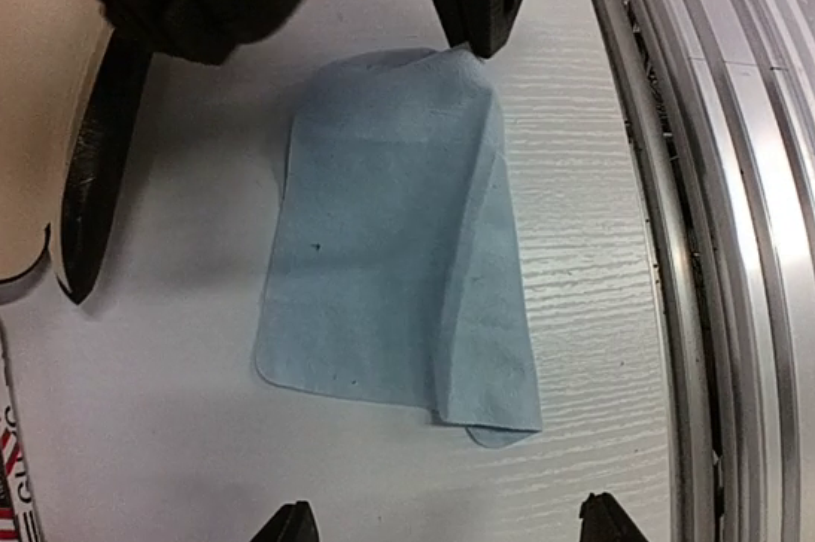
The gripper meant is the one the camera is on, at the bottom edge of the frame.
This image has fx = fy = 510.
How far left or right should I steer the arm to line up with the light-blue cloth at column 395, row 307?

left by 0.5 inches

How far in the gripper's pointing direction does the light-blue cloth lie beyond the fingertips?

about 3.4 inches

